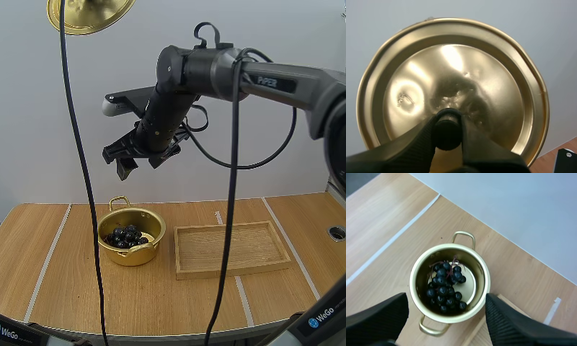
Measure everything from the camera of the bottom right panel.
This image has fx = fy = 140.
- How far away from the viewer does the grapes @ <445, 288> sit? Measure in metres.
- 0.295 m
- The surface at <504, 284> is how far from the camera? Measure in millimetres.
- 362 mm
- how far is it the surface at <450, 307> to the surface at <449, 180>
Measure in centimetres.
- 32.5 cm
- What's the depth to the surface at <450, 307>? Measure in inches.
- 11.7 in
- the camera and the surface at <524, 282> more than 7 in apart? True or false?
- True
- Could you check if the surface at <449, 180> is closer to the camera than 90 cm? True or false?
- True
